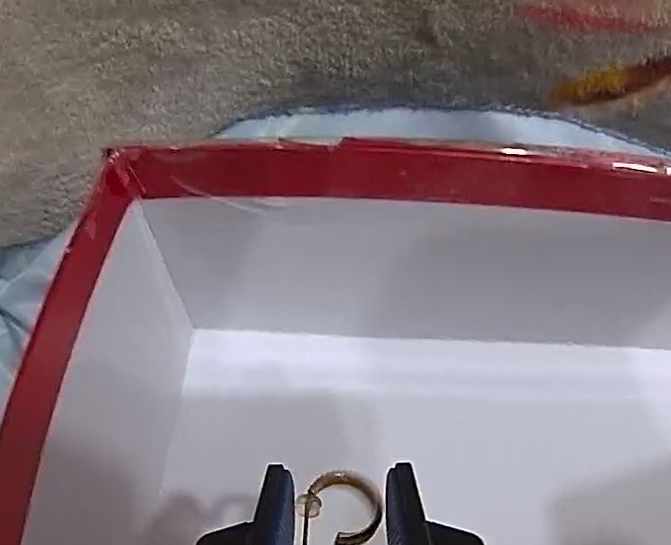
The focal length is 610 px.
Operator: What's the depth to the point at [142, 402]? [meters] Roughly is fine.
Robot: 0.17m.
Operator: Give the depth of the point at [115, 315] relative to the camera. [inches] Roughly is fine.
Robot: 6in.
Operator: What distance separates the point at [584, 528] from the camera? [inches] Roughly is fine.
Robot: 7in.
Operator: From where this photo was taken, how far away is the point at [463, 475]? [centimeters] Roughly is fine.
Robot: 19cm.
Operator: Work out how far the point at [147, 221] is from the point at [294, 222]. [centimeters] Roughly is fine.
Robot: 4cm.
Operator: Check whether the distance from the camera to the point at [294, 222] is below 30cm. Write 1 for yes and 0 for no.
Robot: 1
